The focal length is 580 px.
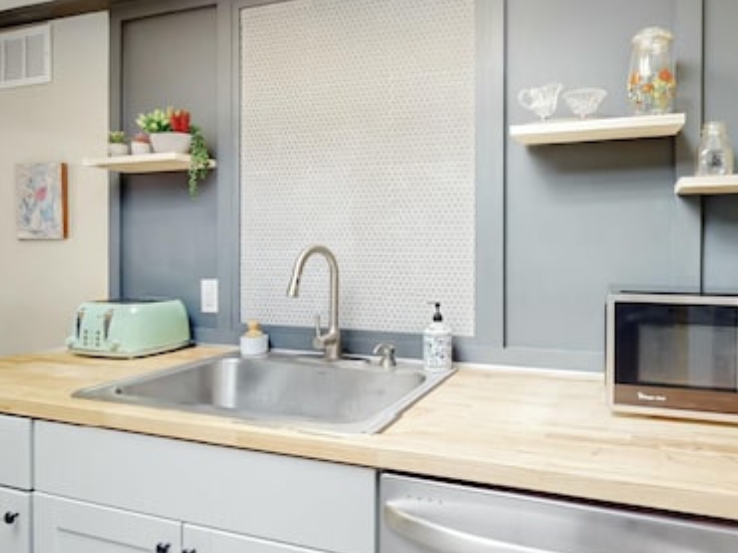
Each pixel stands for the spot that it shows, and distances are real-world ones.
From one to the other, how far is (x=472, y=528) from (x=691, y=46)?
1.36 meters

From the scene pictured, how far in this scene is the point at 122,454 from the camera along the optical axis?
130 cm

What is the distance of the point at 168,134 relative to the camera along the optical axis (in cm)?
198

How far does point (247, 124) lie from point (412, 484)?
1.44m

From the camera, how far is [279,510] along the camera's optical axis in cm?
118

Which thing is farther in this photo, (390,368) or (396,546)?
(390,368)

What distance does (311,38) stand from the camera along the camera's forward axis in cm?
197

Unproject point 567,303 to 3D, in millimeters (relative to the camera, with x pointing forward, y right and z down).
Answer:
(1732, 569, 75)

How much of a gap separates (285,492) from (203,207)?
1.27m

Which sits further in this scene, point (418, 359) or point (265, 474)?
point (418, 359)

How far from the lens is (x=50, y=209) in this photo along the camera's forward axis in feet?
7.69

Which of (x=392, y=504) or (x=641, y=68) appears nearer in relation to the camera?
(x=392, y=504)

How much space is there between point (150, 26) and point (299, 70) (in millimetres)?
708

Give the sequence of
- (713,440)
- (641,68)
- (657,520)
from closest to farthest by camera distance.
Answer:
(657,520) → (713,440) → (641,68)

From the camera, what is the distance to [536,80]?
5.71 feet

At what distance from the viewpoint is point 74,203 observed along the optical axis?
7.67 ft

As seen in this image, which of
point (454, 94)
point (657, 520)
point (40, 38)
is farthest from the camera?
point (40, 38)

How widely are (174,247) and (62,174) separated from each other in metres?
0.62

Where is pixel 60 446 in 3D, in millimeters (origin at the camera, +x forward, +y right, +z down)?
(1360, -736, 403)

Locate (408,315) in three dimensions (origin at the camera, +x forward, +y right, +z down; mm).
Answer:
(1901, 122, 123)

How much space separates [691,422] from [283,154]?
1.42 meters

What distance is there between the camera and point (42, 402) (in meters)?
1.35

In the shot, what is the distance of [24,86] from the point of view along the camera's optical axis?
2402 mm
